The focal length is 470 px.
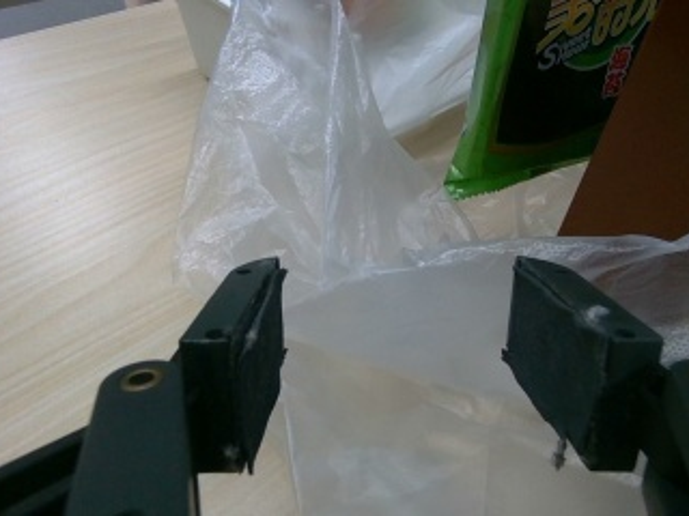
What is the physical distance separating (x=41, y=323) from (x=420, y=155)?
0.746 ft

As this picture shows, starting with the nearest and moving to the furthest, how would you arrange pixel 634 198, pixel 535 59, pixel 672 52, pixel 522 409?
pixel 672 52
pixel 634 198
pixel 535 59
pixel 522 409

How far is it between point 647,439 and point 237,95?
14.2cm

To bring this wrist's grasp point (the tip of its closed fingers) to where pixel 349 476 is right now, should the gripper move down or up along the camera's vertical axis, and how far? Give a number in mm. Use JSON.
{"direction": "down", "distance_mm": 74}

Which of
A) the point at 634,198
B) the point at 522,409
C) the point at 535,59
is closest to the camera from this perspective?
the point at 634,198

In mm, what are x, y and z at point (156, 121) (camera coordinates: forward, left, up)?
(339, 135, 98)

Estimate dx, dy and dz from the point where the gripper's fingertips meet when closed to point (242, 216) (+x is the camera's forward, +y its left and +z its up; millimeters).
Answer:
(34, 45, 21)

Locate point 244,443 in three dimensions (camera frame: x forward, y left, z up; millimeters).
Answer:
(75, 16, -30)

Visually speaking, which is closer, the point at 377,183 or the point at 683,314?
the point at 683,314

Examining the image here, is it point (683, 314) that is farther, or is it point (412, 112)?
point (412, 112)

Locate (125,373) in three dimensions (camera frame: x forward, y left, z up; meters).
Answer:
(0.070, 0.032, -0.017)

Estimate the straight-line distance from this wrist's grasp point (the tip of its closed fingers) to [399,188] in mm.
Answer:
68

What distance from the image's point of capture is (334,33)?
0.15 meters

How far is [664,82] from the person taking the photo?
11.9 cm

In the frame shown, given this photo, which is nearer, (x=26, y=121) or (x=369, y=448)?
(x=369, y=448)

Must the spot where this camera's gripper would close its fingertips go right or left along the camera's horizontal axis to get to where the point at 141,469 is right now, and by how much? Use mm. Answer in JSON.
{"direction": "left", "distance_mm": 36}

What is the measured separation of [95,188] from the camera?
287 mm

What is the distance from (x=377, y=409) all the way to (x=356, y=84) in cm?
12.5

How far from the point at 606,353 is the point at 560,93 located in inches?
5.28

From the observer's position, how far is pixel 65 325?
0.22 m

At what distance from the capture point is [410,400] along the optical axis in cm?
19.4

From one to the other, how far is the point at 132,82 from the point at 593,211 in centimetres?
35.9

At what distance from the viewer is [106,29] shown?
44.7 cm

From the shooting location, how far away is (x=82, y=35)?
43.6 centimetres

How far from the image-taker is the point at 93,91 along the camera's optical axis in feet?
1.21

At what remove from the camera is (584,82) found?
6.74 inches

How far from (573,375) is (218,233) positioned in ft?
0.34
